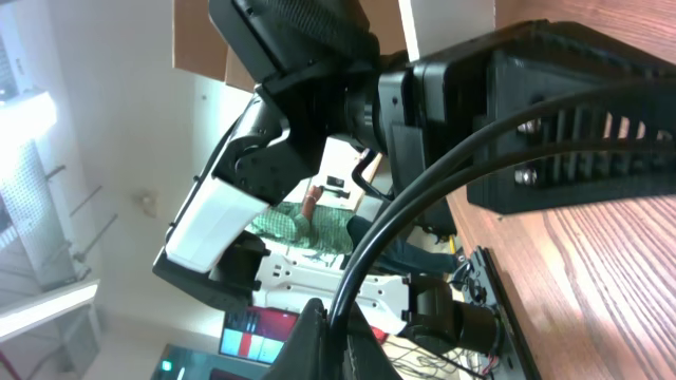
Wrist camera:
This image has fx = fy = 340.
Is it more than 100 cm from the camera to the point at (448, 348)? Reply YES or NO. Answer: NO
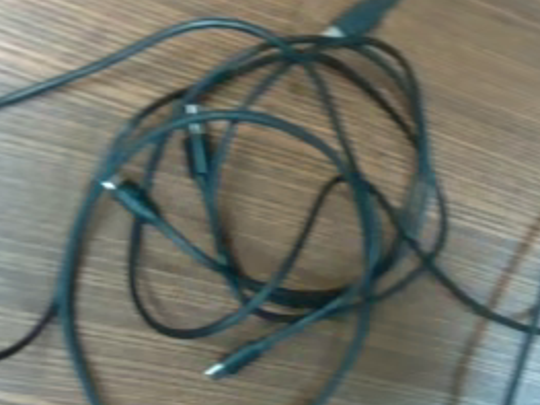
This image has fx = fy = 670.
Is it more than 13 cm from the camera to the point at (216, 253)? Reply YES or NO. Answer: YES
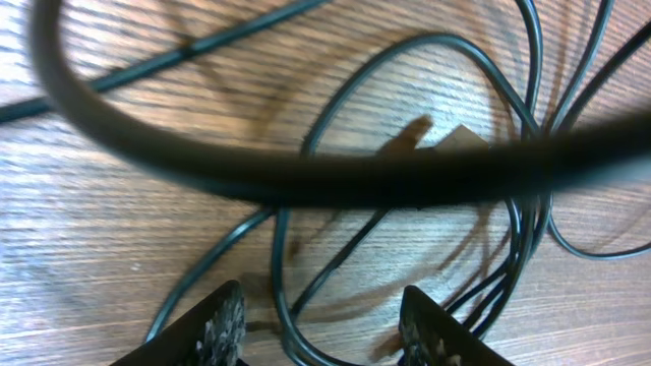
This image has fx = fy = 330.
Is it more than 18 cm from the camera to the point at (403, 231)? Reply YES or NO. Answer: NO
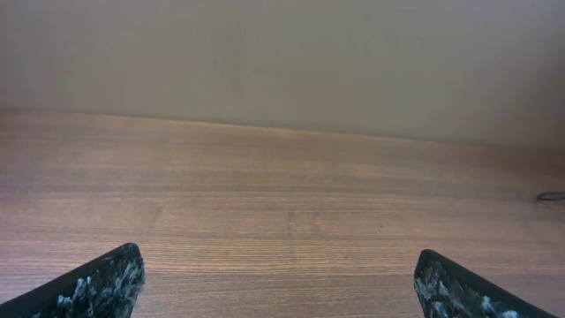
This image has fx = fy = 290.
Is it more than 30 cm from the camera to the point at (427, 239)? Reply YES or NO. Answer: YES
